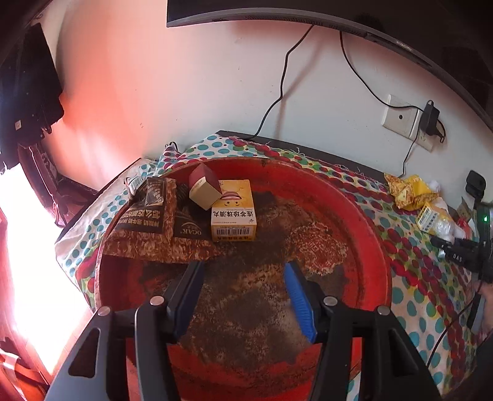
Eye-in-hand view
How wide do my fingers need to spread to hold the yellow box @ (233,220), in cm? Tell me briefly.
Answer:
The real width of the yellow box @ (233,220) is roughly 5.0 cm.
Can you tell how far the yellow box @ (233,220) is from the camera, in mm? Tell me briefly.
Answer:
The z-distance from the camera to the yellow box @ (233,220) is 207 mm.
